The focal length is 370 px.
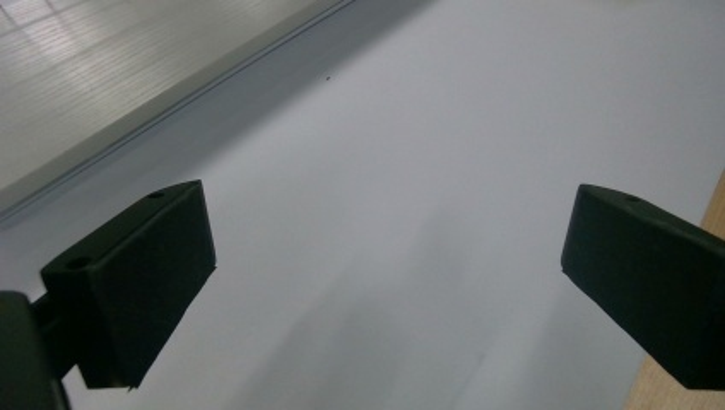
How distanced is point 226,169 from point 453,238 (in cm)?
11.3

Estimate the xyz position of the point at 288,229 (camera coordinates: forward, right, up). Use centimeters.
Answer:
(16.4, -3.3, -1.1)

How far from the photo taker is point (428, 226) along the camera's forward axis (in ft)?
0.54

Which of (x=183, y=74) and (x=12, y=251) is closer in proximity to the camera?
(x=12, y=251)

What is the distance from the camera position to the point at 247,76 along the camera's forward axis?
22.0 cm

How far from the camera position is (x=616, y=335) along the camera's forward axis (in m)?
0.14

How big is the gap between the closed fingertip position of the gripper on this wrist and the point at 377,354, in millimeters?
58

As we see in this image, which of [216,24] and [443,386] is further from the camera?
[216,24]

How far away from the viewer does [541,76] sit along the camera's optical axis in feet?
0.73

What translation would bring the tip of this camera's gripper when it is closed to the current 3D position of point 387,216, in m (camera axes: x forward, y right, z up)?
(0.057, 0.001, -0.003)

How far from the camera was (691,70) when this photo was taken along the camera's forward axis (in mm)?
228

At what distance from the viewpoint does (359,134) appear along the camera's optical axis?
0.20 m

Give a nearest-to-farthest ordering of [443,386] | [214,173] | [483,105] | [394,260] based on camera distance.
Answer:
[443,386] < [394,260] < [214,173] < [483,105]

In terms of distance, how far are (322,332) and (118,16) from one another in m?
0.23

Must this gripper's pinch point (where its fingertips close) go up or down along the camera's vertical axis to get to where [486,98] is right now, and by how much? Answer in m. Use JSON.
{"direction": "up", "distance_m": 0.063}

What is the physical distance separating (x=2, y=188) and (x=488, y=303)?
20.8 centimetres

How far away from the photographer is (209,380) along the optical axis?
130mm

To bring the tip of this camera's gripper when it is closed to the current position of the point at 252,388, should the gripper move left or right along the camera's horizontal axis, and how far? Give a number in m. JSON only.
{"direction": "left", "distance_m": 0.048}

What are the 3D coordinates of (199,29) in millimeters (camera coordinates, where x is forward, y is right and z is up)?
(221, -98, 105)

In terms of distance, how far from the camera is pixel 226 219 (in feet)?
0.55

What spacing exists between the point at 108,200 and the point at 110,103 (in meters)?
0.05

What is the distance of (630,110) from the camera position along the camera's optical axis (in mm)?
208

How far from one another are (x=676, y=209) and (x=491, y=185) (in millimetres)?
85

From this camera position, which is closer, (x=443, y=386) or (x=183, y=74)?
(x=443, y=386)

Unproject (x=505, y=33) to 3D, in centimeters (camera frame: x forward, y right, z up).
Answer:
(24.7, 9.5, 11.5)

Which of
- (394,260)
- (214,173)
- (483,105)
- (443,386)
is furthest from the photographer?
(483,105)

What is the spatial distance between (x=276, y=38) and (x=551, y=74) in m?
0.17
